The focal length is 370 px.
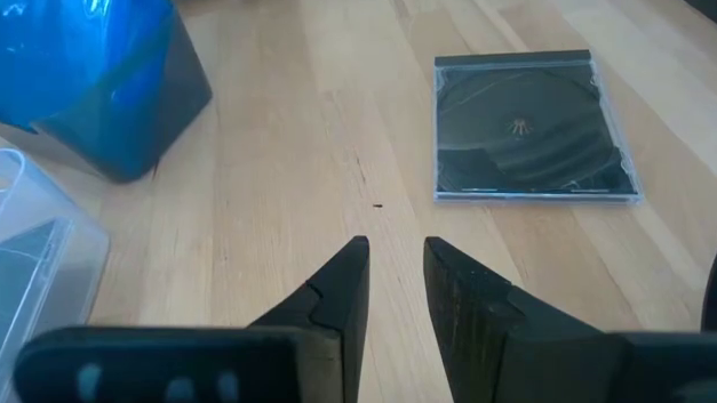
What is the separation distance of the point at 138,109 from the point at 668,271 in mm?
356

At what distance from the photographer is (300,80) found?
336 mm

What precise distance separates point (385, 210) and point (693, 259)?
0.174m

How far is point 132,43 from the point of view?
0.841 ft

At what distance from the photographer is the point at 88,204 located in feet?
0.952

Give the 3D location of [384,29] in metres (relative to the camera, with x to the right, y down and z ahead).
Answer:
(0.025, -0.167, 0.359)

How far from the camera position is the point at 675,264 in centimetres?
20.2

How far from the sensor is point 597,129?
25.4cm

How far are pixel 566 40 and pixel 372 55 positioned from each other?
167mm

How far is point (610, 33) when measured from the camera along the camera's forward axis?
0.311 metres

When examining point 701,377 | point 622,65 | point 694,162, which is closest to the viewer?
point 701,377

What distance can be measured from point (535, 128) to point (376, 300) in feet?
0.543

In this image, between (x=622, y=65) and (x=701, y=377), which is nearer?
(x=701, y=377)

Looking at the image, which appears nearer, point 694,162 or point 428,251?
point 428,251

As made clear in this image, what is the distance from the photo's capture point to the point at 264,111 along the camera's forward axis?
0.320 metres

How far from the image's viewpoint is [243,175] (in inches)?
11.16

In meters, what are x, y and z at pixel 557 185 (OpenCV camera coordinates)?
(0.127, -0.010, 0.235)

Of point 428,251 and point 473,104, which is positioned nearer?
point 428,251

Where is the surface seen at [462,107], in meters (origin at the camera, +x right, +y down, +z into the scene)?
(0.079, -0.071, 0.283)

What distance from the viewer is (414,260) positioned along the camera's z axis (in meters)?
0.226

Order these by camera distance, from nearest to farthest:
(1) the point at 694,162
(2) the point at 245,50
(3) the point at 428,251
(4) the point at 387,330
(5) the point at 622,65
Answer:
(3) the point at 428,251 < (4) the point at 387,330 < (1) the point at 694,162 < (5) the point at 622,65 < (2) the point at 245,50

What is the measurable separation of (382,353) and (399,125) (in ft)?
0.551

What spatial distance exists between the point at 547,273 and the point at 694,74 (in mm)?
206
